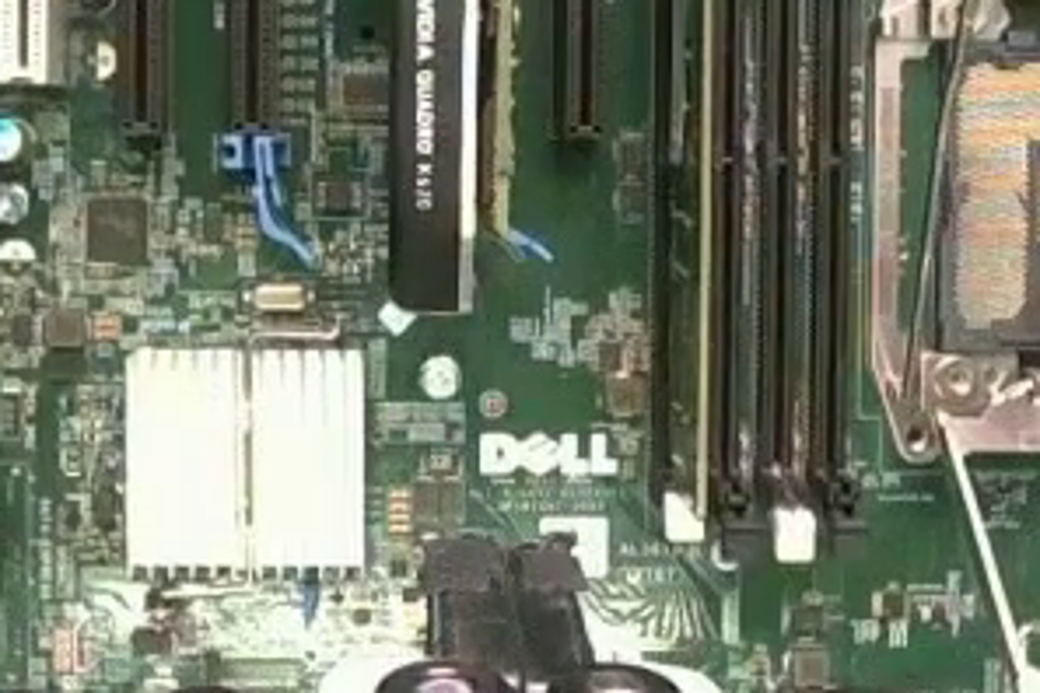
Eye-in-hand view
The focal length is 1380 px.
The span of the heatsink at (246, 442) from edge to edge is 44 millimeters.
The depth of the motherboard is 261 millimeters.
